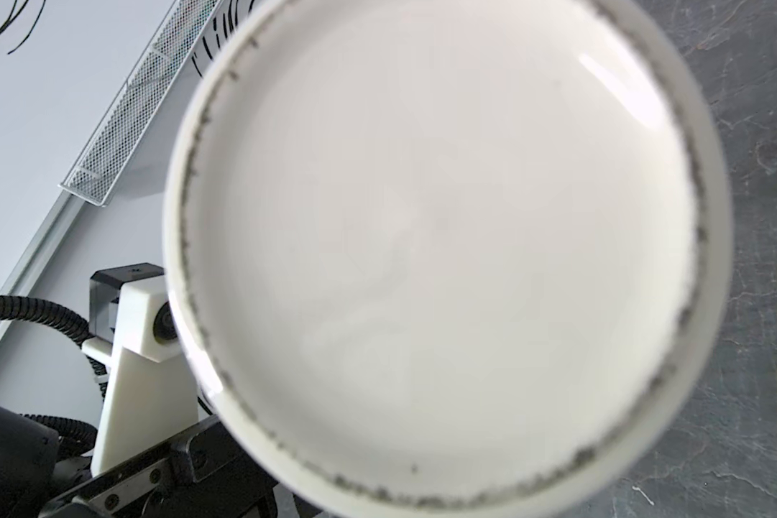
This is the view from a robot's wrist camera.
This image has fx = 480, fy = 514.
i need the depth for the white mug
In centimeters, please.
5.9
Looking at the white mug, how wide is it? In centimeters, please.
6.9
